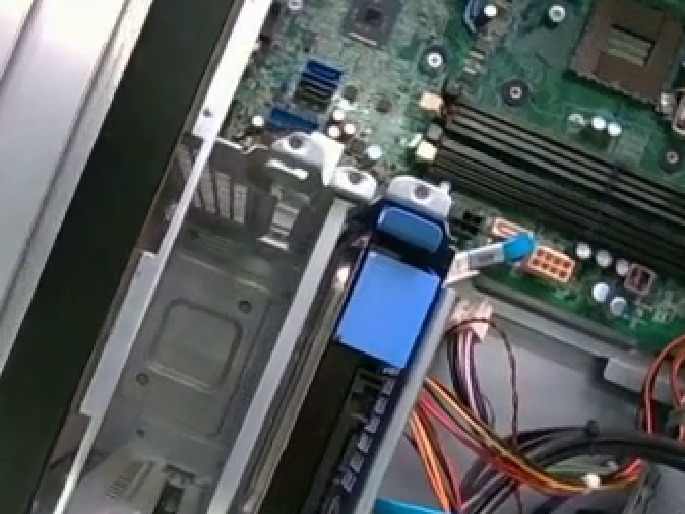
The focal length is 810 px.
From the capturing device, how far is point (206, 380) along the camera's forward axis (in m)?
0.36

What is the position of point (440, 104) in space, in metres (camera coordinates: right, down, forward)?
(0.039, -0.063, 0.354)

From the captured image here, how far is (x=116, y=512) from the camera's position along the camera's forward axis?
0.766 feet

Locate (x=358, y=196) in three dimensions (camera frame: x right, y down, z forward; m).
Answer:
(0.004, -0.016, 0.220)

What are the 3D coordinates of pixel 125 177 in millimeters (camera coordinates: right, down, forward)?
(-54, -20, 197)

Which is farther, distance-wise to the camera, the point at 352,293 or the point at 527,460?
the point at 527,460

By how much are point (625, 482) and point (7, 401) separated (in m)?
0.25

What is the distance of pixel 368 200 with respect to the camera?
0.22 m

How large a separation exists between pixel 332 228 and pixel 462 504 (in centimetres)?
13.9

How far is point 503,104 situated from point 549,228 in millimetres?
59

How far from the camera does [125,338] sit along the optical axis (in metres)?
0.20

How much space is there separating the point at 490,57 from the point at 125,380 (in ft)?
0.72

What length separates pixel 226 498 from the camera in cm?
21.1

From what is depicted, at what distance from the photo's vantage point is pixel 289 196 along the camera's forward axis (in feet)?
0.84

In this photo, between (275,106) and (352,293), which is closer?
(352,293)

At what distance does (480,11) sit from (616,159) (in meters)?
0.09

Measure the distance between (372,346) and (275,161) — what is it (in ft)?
0.19

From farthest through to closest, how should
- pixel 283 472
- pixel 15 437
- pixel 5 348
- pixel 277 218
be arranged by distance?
pixel 5 348, pixel 277 218, pixel 283 472, pixel 15 437

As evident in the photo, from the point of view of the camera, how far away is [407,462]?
370 millimetres

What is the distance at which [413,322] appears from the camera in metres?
0.22

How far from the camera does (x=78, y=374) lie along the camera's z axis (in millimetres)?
191

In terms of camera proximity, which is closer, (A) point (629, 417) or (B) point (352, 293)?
(B) point (352, 293)

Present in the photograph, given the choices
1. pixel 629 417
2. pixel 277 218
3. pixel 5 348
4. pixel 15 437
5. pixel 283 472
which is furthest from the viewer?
pixel 629 417
